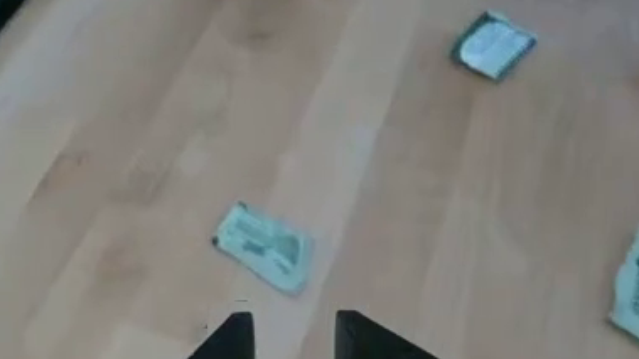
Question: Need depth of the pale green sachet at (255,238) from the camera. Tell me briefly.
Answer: 0.301 m.

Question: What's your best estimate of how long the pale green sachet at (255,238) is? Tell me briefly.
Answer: That's around 0.056 m.

